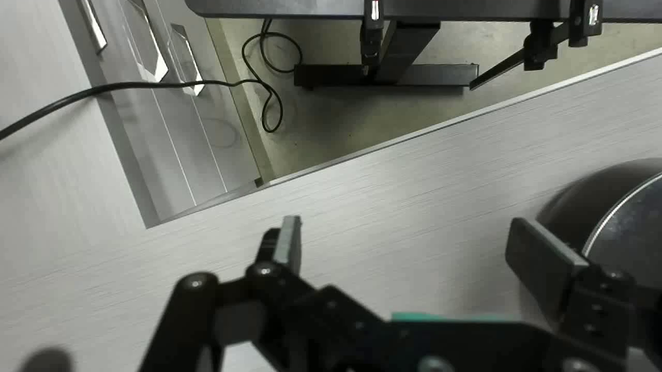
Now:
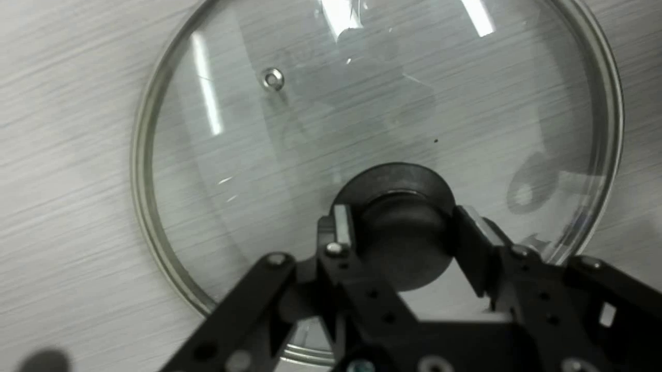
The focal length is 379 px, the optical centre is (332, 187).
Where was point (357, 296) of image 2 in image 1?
on the gripper
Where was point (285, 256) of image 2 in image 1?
on the gripper
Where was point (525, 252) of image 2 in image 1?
on the gripper
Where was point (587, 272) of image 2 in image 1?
on the gripper
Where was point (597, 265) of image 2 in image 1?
on the gripper
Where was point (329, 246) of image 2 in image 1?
on the gripper
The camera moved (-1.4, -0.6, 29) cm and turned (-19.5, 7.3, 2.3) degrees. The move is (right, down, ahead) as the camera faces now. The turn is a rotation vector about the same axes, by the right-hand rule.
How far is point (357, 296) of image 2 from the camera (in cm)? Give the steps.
In image 1: it moves with the camera, so can't triangulate
Depth by eye ≈ 9.6 cm
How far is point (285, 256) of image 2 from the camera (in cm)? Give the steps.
In image 1: it moves with the camera, so can't triangulate
Depth by eye ≈ 12.0 cm
